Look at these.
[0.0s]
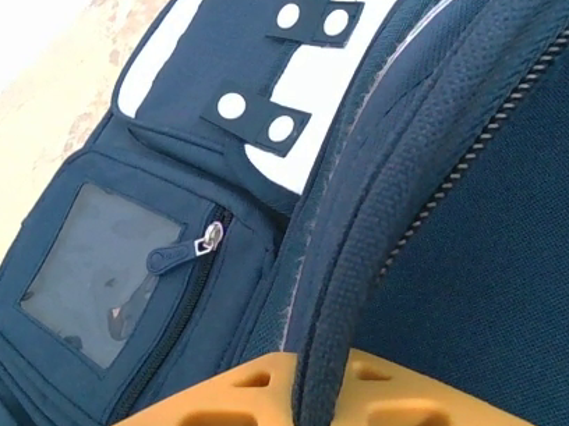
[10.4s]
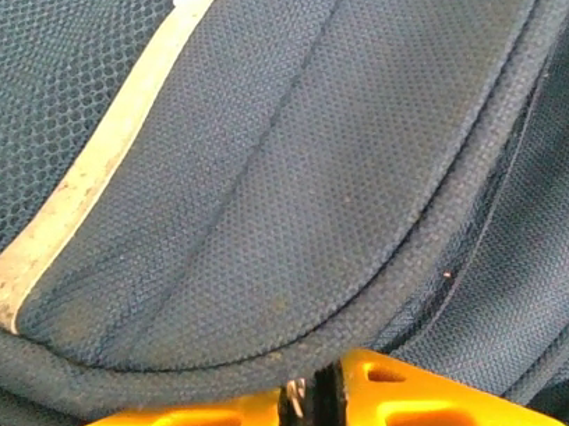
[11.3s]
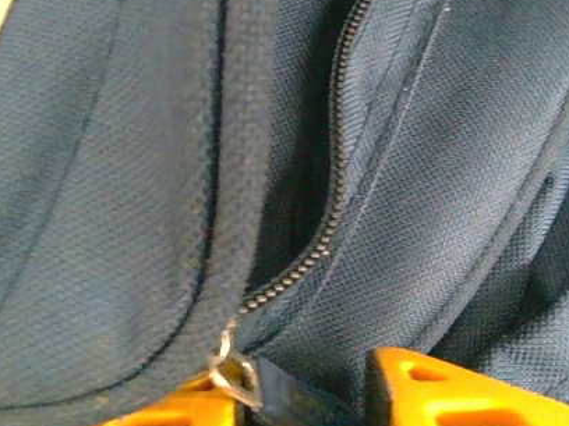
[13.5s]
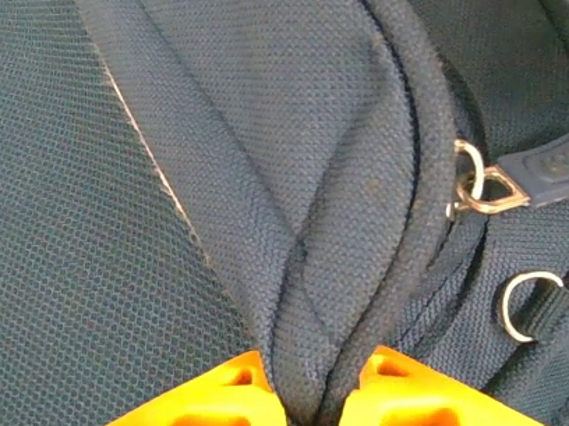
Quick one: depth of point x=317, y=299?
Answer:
Approximately 8.2 cm
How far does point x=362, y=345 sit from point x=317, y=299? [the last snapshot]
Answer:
Approximately 0.9 cm
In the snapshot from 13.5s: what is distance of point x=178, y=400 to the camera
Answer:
Approximately 7.5 cm
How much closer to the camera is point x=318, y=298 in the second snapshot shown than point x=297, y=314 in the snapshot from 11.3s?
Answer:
2.3 cm
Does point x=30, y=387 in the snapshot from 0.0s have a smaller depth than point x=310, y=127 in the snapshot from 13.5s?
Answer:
No
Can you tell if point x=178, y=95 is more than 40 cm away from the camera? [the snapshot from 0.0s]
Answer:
No
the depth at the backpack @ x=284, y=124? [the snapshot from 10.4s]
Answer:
Approximately 8.1 cm
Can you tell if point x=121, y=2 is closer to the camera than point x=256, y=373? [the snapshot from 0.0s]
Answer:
No
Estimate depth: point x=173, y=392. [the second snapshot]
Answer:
Approximately 6.7 cm
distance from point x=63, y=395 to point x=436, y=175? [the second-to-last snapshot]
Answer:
Approximately 6.9 cm
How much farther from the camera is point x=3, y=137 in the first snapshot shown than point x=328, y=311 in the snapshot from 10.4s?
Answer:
42.2 cm
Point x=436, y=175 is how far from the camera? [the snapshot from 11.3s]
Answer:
Approximately 9.9 cm
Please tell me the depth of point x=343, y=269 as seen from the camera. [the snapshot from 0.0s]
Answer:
Approximately 6.6 cm
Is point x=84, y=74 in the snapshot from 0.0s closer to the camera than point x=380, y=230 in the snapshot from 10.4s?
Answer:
No
